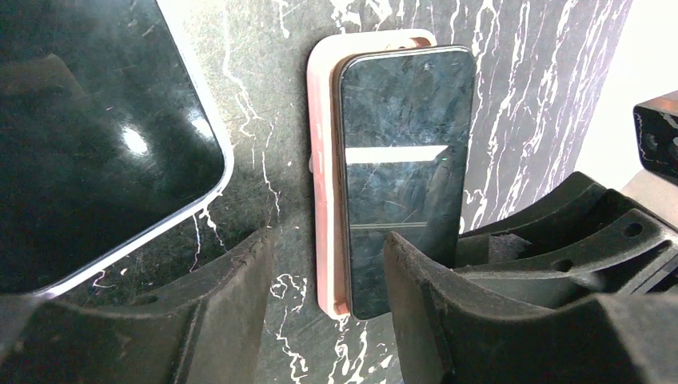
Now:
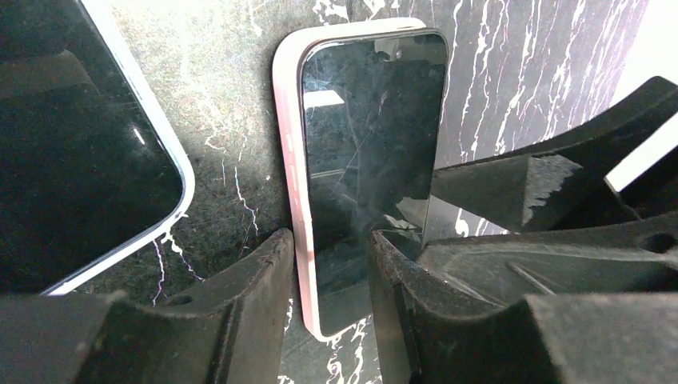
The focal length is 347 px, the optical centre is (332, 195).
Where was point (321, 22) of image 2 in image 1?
[338, 27]
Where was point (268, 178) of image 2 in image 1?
[289, 164]
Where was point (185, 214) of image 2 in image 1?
[221, 193]
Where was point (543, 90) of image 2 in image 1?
[532, 93]
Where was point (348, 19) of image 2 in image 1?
[361, 25]
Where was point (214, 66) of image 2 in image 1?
[250, 63]
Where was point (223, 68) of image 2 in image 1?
[257, 65]
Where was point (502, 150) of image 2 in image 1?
[495, 149]
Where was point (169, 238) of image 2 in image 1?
[205, 213]
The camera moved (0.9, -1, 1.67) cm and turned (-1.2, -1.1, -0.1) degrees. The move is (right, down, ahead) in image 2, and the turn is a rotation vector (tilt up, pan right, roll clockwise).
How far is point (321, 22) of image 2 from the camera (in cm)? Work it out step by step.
Same point in image 1: (338, 27)
Lens distortion: small
With the camera's turn undone = (338, 27) rotated by (1.2, 1.1, 0.1) degrees = (345, 18)
Disparity in x = 345 − 321 = 24 px
Pixels from centre = 345 − 332 = 13 px
Depth = (focal length × move right − pixels from centre × move ahead) ÷ disparity = (347 × 0.9 − 13 × 1.67) ÷ 24 = (312.3 − 21.71) ÷ 24 = 290.59 ÷ 24 = 12.1 cm
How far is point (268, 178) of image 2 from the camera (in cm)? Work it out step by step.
Same point in image 1: (289, 164)
Lens distortion: small
With the camera's turn undone = (289, 164) rotated by (1.2, 1.1, 0.1) degrees = (296, 157)
Disparity in x = 296 − 268 = 28 px
Pixels from centre = 296 − 332 = -36 px
Depth = (focal length × move right − pixels from centre × move ahead) ÷ disparity = (347 × 0.9 − (-36) × 1.67) ÷ 28 = (312.3 − (-60.12)) ÷ 28 = 372.42 ÷ 28 = 13.3 cm
